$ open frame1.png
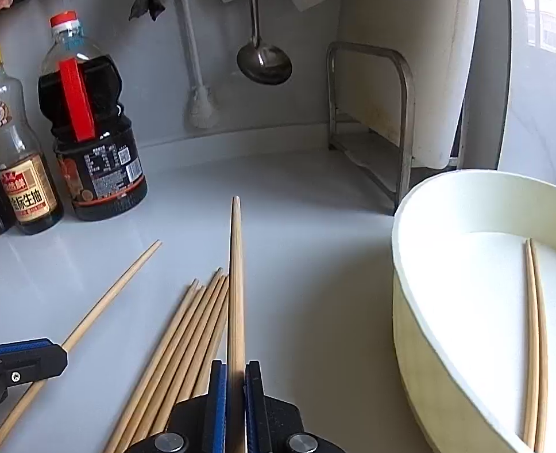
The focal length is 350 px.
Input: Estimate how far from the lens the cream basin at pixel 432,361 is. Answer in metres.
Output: 0.124
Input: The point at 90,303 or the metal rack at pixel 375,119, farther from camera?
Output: metal rack at pixel 375,119
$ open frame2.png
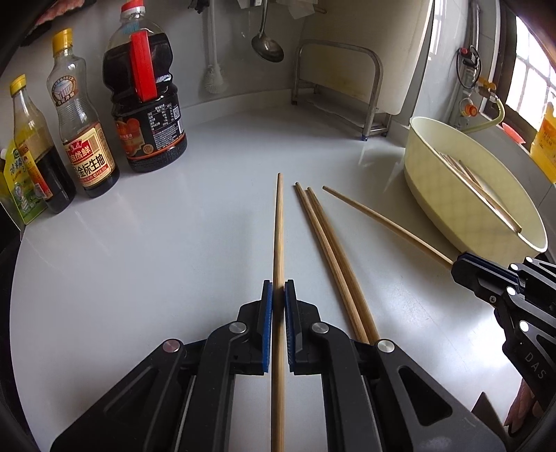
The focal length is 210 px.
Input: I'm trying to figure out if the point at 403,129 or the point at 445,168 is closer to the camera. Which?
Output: point at 445,168
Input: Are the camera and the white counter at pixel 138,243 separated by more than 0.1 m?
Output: Yes.
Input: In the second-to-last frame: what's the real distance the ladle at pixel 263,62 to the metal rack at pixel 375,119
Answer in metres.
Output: 0.152
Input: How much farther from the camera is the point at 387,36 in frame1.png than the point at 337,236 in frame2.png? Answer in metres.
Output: 0.132
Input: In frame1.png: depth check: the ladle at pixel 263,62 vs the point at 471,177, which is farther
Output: ladle at pixel 263,62
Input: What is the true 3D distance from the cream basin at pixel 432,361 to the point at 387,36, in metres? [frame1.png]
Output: 0.335
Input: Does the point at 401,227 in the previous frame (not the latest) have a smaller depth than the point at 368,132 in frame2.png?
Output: Yes.
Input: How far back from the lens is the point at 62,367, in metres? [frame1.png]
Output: 0.161
